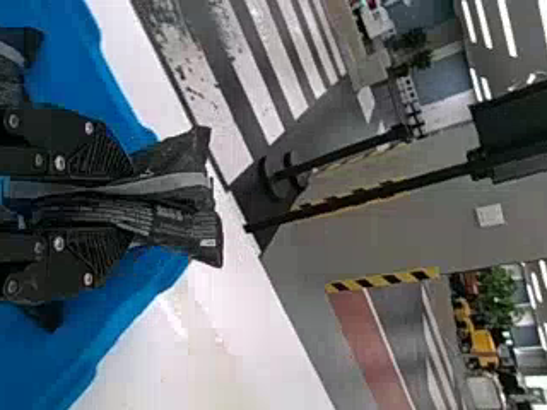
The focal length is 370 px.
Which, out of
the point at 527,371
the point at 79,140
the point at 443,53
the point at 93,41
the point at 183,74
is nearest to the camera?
the point at 79,140

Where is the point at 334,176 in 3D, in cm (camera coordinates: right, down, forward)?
(45.7, -21.6, 286.6)

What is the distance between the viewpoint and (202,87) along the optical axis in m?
2.021

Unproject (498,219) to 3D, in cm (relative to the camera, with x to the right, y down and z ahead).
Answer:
(129.4, 8.4, 221.1)

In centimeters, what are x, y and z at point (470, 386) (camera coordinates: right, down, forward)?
(414.9, 385.0, 803.5)

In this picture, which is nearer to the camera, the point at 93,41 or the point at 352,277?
the point at 93,41

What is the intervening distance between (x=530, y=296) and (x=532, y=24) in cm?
703.3

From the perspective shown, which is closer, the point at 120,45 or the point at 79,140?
the point at 79,140

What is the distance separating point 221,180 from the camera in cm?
196.0

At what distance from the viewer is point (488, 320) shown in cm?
1007.6

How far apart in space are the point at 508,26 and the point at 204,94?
23.345 feet

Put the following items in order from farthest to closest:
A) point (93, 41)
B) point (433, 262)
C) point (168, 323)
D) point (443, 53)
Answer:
point (443, 53) > point (433, 262) > point (168, 323) > point (93, 41)

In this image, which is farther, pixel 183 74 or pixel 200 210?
pixel 183 74

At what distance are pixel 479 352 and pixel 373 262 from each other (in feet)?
24.698

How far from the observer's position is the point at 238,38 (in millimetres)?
2623

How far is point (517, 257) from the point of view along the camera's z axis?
2.284m

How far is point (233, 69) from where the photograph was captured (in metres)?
2.424

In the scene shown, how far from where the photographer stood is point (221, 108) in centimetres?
215.7

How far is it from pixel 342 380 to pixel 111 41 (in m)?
2.854

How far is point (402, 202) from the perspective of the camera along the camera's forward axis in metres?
2.334

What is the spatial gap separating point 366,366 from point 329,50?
418.4 centimetres

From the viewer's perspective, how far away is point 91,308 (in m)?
0.263

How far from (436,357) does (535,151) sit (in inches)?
240.56
